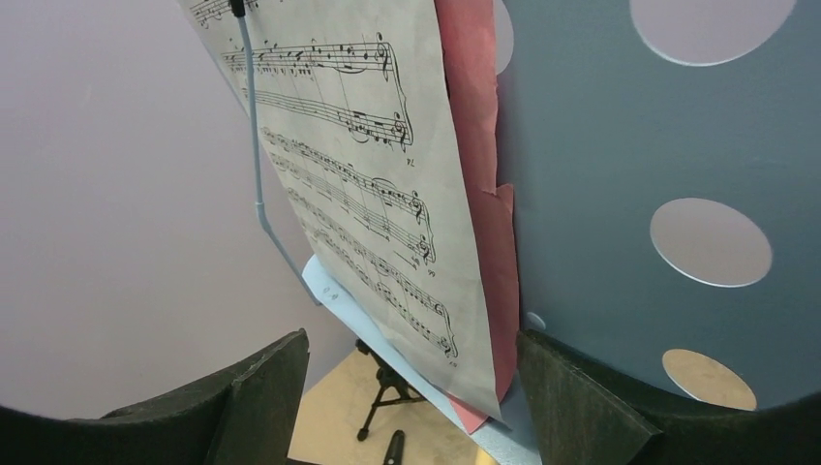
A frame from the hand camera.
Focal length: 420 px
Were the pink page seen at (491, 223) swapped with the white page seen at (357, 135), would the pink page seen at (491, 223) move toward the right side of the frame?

no

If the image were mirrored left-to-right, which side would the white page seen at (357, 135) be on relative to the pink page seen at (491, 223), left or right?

right

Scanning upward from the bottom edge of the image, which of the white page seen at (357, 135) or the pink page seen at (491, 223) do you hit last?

the white page

